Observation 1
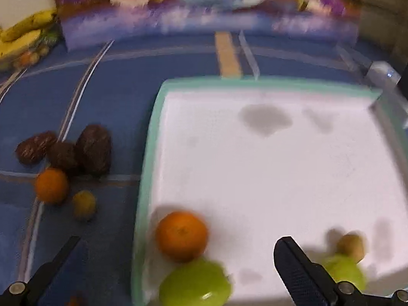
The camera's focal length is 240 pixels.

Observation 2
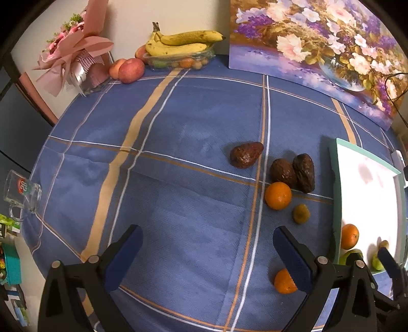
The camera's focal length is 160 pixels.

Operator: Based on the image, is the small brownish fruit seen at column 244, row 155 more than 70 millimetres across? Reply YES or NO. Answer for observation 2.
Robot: NO
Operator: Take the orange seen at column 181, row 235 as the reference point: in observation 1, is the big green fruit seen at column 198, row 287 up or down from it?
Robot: down
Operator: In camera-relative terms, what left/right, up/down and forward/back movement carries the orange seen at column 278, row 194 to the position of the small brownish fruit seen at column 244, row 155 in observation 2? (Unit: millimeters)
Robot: left 37 millimetres, up 48 millimetres and forward 23 millimetres
